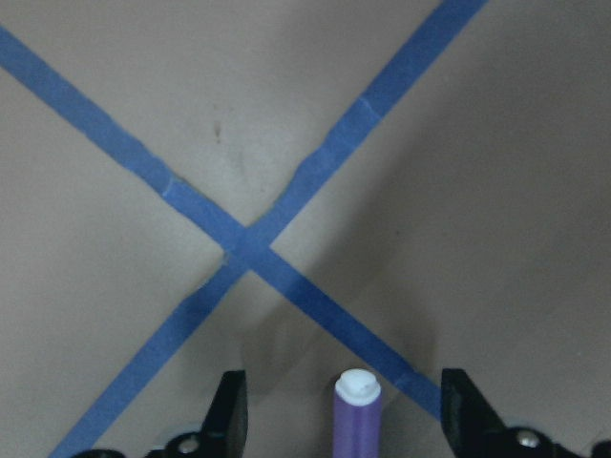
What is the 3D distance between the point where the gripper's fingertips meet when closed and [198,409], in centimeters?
5.3

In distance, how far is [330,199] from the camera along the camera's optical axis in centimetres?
14.2

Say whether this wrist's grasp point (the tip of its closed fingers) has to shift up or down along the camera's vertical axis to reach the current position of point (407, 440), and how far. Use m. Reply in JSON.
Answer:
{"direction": "down", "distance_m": 0.020}

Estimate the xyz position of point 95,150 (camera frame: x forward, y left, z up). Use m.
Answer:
(0.139, 0.067, 0.025)

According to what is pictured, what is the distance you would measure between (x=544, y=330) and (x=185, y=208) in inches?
5.04

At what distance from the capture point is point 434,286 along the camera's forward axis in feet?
0.487

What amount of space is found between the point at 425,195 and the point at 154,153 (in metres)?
0.087

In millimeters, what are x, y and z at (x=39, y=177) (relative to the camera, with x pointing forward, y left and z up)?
(141, 86, 17)

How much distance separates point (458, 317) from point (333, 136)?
7.4cm

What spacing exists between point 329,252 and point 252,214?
28 mm

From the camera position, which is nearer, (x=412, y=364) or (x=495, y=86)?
(x=495, y=86)

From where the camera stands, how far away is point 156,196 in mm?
142

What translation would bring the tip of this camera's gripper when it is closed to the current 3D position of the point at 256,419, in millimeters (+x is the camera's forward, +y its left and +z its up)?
(2, 31, -12)

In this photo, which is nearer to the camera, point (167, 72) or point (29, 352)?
point (167, 72)

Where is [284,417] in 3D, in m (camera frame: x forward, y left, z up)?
(0.162, 0.008, -0.068)

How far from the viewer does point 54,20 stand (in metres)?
0.130

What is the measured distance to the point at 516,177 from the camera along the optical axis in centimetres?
13.9

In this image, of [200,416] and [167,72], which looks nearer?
[167,72]

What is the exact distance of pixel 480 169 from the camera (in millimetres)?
139

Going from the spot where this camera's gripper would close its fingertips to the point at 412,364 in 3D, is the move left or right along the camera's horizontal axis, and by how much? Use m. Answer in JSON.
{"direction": "right", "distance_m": 0.024}

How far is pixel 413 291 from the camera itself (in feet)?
0.489

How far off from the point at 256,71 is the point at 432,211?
70 millimetres

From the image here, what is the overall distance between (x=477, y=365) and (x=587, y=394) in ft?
0.138

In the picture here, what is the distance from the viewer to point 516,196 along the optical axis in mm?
141

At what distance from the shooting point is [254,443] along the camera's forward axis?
16.5cm
